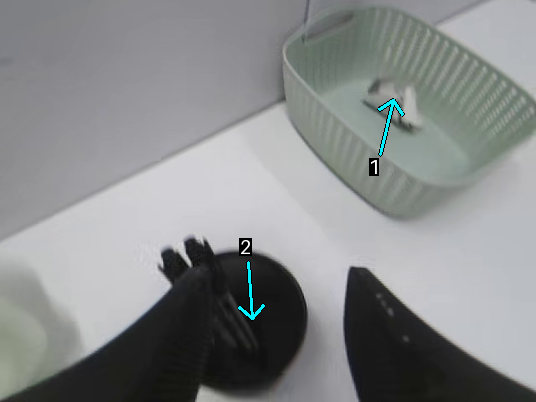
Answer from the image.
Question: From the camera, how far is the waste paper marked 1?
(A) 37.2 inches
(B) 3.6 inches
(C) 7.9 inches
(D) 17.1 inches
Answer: (D)

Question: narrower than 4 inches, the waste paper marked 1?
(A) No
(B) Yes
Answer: (B)

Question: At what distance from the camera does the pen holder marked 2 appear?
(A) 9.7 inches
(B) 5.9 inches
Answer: (A)

